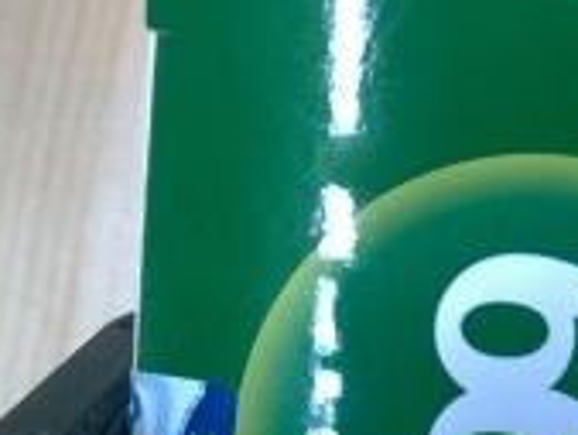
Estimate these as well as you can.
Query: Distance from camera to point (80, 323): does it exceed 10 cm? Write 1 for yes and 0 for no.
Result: 1
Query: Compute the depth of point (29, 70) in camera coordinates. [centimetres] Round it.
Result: 20
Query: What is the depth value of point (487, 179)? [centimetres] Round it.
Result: 7
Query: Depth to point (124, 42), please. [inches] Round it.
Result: 8
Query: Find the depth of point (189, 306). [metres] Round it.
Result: 0.08
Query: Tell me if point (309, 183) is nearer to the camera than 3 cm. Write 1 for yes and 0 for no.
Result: 0
